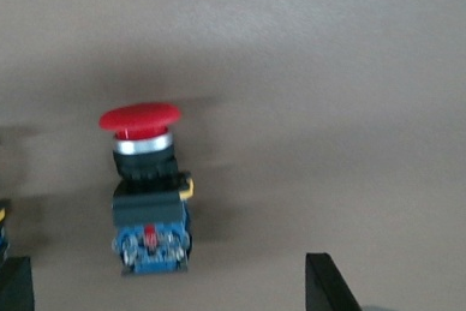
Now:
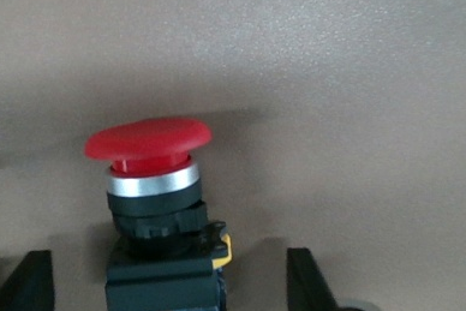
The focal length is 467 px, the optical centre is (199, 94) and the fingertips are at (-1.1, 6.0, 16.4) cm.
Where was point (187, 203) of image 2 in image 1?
[165, 158]
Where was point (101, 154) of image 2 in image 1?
[109, 126]
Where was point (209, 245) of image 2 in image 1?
[178, 185]
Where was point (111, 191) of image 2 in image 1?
[115, 150]
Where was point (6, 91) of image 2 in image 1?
[43, 78]
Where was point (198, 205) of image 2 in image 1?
[172, 160]
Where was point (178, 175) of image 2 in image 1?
[159, 141]
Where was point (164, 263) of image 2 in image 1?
[149, 194]
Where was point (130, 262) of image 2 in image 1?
[128, 194]
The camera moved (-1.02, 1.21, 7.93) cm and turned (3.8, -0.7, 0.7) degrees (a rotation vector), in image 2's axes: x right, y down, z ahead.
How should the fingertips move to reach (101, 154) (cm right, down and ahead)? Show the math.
Match in image 1: (109, 126)
Lens distortion: small
With the camera's turn undone = (109, 126) rotated by (-3.8, 0.7, -0.7) degrees = (115, 158)
Parallax in x = 115 − 101 = 14 px
Pixels from centre = 115 − 199 = -84 px
Depth = (focal length × move right − pixels from centre × move ahead) / parallax = (467 × (-1.02) − (-84) × 7.93) / 14 = (-476.34 − (-666.12)) / 14 = 189.78 / 14 = 13.6 cm
Right of the camera = (x − centre x) × depth / focal length = (101 − 199) × 13.6 / 467 = -2.9 cm
Down from the camera = (y − centre y) × depth / focal length = (154 − 94) × 13.6 / 467 = 1.7 cm
From the fingertips = (right, down, depth) − fingertips = (-2.9, 1.7, 13.6) − (-1.1, 6.0, 16.4) = (-1.8, -4.3, -2.8) cm
Is that point where the fingertips would close? no
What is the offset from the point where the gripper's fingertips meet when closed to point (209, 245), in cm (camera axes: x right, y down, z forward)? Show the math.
Match in image 1: (178, 185)
Lens distortion: small
With the camera's turn undone = (178, 185) rotated by (-3.8, 0.7, -0.7) degrees = (185, 218)
Parallax in y = 218 − 245 = -27 px
Pixels from centre = 218 − 94 = 124 px
Depth = (focal length × move down − pixels from centre × move ahead) / parallax = (467 × 1.21 − 124 × 7.93) / (-27) = (565.07 − 983.32) / (-27) = -418.25 / (-27) = 15.5 cm
Right of the camera = (x − centre x) × depth / focal length = (209 − 199) × 15.5 / 467 = 0.3 cm
Down from the camera = (y − centre y) × depth / focal length = (245 − 94) × 15.5 / 467 = 5.0 cm
From the fingertips = (right, down, depth) − fingertips = (0.3, 5.0, 15.5) − (-1.1, 6.0, 16.4) = (1.4, -1.0, -0.9) cm
Is that point where the fingertips would close? maybe
